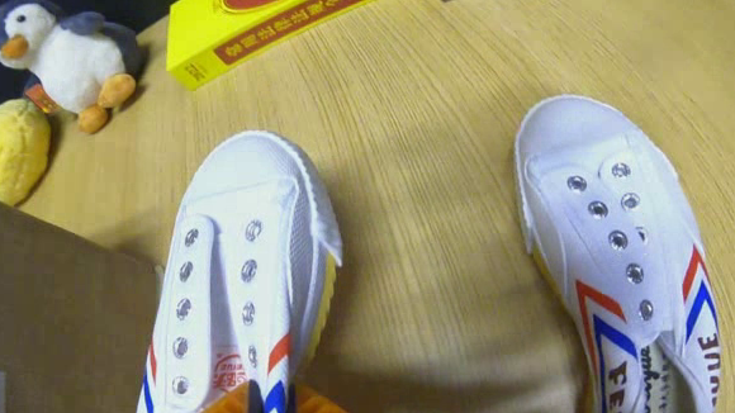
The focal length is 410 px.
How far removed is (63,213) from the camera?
38.1 cm

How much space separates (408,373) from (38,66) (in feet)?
1.73

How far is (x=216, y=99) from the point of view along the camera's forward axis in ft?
1.23

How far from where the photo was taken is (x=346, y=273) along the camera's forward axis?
25.2 centimetres

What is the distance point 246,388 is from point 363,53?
313 mm

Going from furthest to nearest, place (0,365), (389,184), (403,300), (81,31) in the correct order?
(81,31) > (389,184) > (403,300) > (0,365)

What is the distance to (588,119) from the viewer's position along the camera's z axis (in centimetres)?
19.1

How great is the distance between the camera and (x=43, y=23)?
1.069 feet

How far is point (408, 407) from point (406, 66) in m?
0.28

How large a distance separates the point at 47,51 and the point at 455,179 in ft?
1.53

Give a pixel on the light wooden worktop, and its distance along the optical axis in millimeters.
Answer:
(447,126), 278 millimeters

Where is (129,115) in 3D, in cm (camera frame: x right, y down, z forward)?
(-27.1, -12.7, 41.8)

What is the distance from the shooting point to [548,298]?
200 millimetres

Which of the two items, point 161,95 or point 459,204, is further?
point 161,95

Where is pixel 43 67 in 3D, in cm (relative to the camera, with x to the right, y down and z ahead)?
(-37.1, -20.0, 35.7)

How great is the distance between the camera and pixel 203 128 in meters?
0.36

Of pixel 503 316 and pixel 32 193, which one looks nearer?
pixel 503 316

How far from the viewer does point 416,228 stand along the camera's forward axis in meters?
0.25
